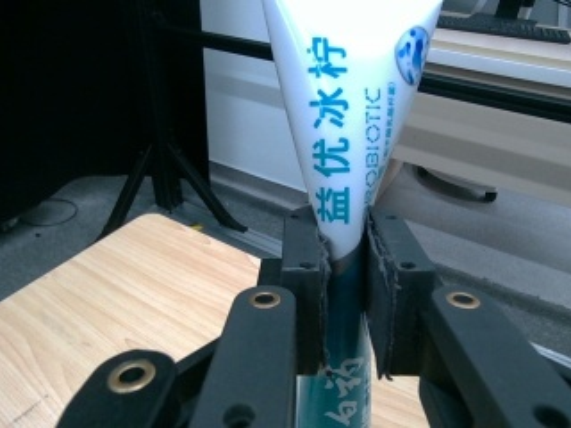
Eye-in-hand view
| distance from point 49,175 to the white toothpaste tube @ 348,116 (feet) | 5.2 |
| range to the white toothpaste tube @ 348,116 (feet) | 0.3 |
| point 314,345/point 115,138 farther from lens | point 115,138 |
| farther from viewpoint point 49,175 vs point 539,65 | point 49,175 |
